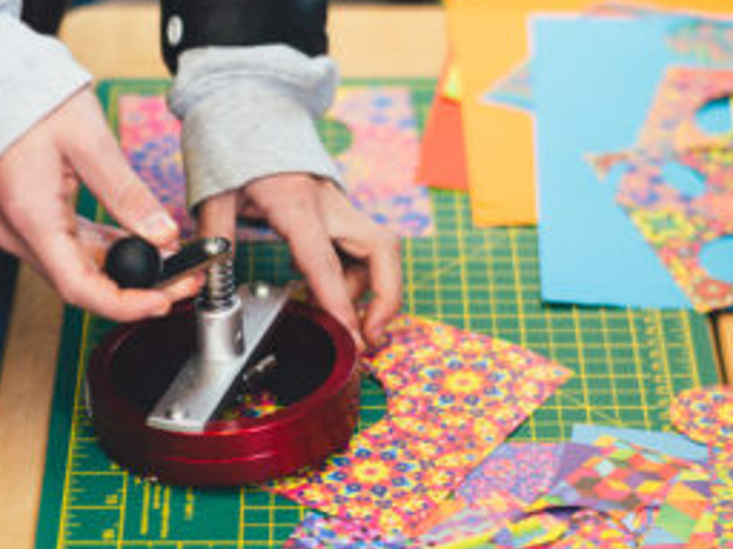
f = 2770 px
(1) How far is the green cutting mat from me, looking through this camera?
1) 13.7 feet
2) 7.4 feet
3) 4.0 feet
Solution: 3)
